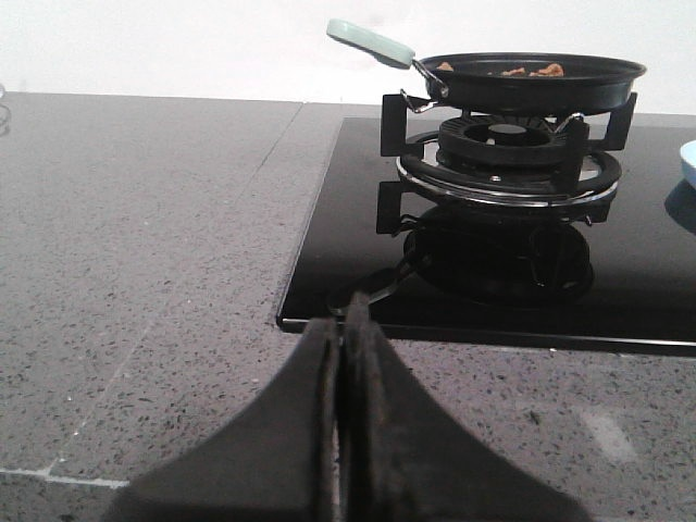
(1) I need to know if the handle at (370,40) is closer than 550 millimetres to the camera. Write 1 for yes and 0 for no.
Solution: 1
(2) In this image, is point (564,185) over 900 millimetres away from the camera? Write 1 for yes and 0 for no.
Solution: 0
(3) Between point (530,305) and point (69,243), which is further from where the shot was taken? Use a full sentence.
Solution: Measured from the camera, the farther of point (69,243) and point (530,305) is point (69,243).
(4) What's the distance from my viewpoint to point (660,101)? Use a full sentence.
Solution: Measured from the camera, point (660,101) is 686 millimetres away.
(5) What depth does the camera see point (286,260) at? Use a full sentence.
Solution: In this image, the depth of point (286,260) is roughly 312 millimetres.
